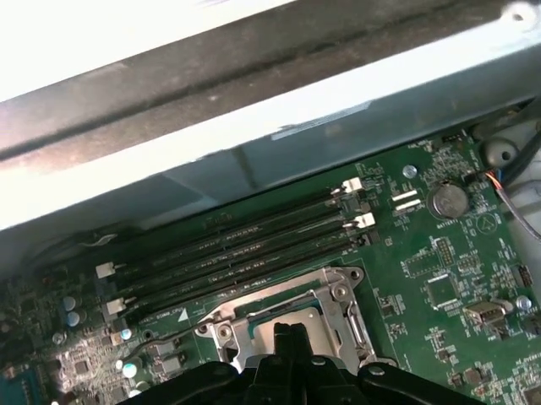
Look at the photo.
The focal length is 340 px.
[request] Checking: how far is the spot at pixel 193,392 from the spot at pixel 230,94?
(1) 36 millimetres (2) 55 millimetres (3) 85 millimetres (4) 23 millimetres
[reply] 3
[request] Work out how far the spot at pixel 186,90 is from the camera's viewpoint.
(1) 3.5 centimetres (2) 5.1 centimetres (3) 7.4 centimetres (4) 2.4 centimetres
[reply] 2
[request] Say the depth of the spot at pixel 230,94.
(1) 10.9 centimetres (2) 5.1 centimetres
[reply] 2
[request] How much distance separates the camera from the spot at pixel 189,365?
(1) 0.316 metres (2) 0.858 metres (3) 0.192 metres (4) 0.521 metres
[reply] 3
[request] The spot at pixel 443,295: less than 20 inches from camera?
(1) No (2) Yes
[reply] 2
